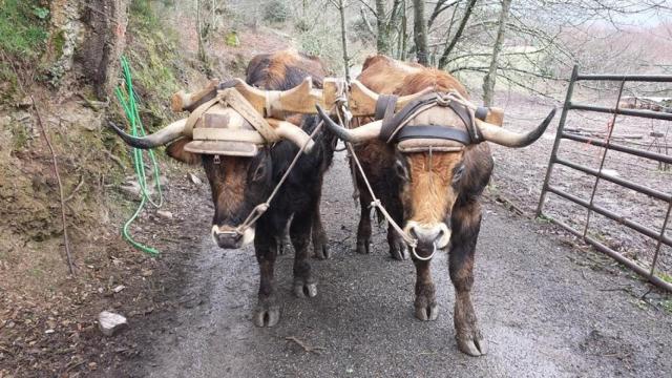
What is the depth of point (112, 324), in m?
3.424
